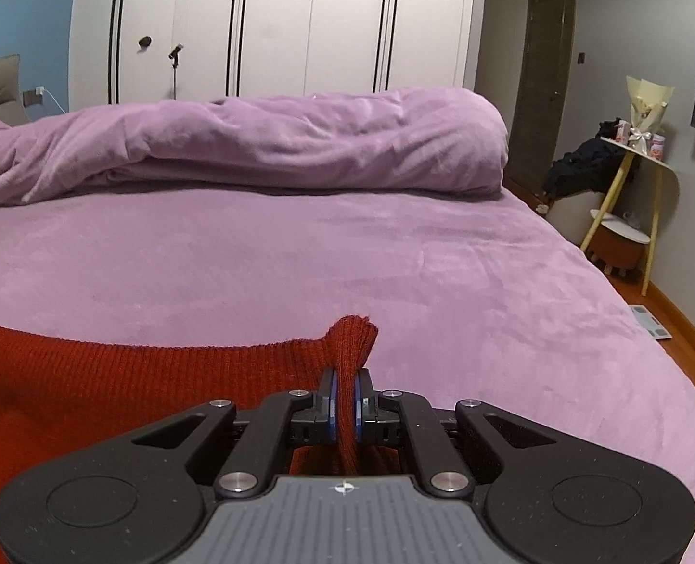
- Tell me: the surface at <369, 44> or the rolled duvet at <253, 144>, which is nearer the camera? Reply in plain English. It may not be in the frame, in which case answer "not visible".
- When the surface at <369, 44> and the rolled duvet at <253, 144> are compared by distance to the camera, the closer is the rolled duvet at <253, 144>.
